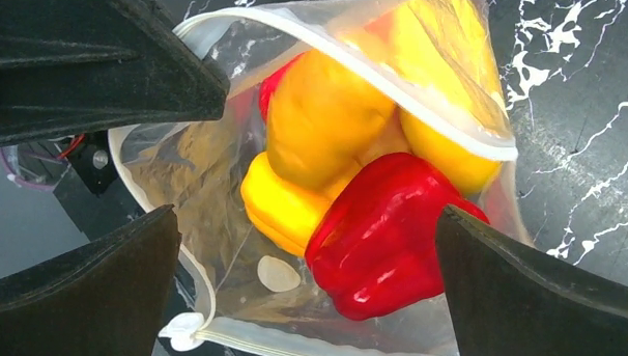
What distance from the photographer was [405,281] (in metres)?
0.216

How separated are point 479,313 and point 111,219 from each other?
17.08 inches

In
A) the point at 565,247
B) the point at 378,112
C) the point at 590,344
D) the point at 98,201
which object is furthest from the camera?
the point at 98,201

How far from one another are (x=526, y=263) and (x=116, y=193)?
17.57 inches

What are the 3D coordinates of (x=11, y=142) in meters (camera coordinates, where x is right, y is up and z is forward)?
(-0.084, 0.010, 0.123)

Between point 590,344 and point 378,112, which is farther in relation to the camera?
point 378,112

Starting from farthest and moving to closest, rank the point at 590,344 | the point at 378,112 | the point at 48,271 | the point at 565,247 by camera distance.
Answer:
the point at 565,247, the point at 378,112, the point at 48,271, the point at 590,344

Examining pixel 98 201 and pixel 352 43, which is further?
pixel 98 201

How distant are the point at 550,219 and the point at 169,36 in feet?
0.944

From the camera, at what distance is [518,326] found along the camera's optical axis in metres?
0.090

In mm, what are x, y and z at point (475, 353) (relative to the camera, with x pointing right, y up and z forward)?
(40, -44, 114)

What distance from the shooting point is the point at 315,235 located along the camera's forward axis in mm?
236

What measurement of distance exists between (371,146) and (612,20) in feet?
0.689

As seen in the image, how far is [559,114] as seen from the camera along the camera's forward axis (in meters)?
0.315

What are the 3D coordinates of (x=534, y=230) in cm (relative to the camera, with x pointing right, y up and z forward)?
(15.5, -3.7, 31.9)

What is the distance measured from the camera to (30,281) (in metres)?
0.083

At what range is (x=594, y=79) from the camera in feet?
1.008

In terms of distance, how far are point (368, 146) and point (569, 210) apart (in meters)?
0.171

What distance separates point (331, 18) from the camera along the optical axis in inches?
5.29

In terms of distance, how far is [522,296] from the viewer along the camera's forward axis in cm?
8.8

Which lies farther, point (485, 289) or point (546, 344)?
point (485, 289)

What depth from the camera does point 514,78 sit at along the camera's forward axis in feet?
1.070

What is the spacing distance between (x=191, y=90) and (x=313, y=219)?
130 millimetres
